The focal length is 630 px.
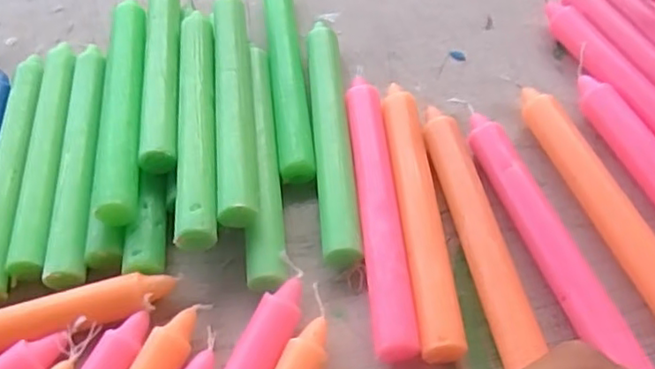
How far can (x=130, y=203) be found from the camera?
0.30 m

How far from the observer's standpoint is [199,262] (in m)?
0.31

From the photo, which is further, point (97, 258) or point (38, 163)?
point (38, 163)

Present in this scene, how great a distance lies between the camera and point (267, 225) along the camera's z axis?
12.09 inches

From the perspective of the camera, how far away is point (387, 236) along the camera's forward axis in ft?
0.97

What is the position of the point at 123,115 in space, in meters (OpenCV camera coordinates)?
(-0.109, -0.037, 0.337)

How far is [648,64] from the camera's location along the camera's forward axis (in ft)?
1.13

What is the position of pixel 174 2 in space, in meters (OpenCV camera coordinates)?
(-0.097, -0.115, 0.398)

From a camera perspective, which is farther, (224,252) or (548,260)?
(224,252)

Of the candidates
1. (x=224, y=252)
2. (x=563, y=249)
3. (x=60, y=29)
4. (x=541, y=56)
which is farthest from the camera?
(x=60, y=29)

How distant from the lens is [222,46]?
1.187 feet

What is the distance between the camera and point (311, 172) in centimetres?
33.1

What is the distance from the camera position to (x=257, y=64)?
0.38 metres

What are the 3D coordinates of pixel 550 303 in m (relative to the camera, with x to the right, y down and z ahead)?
(0.100, 0.053, 0.283)

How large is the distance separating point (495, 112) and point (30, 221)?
255 mm

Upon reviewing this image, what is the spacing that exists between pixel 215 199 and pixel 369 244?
76mm

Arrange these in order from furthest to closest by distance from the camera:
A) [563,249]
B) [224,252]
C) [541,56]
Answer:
[541,56] → [224,252] → [563,249]

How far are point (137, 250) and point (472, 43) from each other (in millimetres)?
235

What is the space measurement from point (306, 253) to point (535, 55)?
18.9 centimetres

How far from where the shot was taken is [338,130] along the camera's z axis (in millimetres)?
342

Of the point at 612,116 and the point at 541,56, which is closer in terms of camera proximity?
the point at 612,116

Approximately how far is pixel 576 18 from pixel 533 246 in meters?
0.16

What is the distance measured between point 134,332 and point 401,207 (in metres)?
0.14
